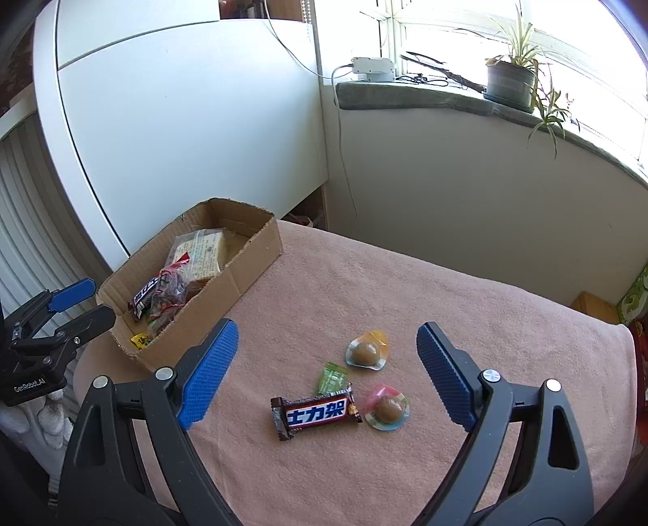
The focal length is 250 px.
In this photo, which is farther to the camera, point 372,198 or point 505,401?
point 372,198

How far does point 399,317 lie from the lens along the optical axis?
26.5cm

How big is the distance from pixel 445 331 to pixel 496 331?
67 millimetres

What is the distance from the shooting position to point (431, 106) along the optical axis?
1.583 ft

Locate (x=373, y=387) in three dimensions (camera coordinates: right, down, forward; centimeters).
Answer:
(4.6, 12.4, 21.1)

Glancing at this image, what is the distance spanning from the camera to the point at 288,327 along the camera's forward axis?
26.8 cm

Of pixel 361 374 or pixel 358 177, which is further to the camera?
pixel 358 177

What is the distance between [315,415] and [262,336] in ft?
0.369

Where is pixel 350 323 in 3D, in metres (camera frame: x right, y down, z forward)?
(0.027, 0.074, 0.266)

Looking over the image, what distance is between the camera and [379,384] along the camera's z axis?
0.695 feet

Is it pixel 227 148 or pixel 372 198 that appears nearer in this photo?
pixel 227 148

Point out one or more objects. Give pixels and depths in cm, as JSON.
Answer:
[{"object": "small green candy", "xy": [332, 378], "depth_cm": 21.6}, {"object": "chocolate bar", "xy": [316, 410], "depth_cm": 18.2}, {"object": "pink-covered counter", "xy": [465, 291], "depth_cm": 27.5}]

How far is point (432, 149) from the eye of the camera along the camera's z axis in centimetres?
54.6

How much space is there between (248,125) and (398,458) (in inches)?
23.12

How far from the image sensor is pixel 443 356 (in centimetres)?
8.0

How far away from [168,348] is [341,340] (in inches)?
7.27

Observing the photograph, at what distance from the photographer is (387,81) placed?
1.925ft

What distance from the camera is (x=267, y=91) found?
1.505ft
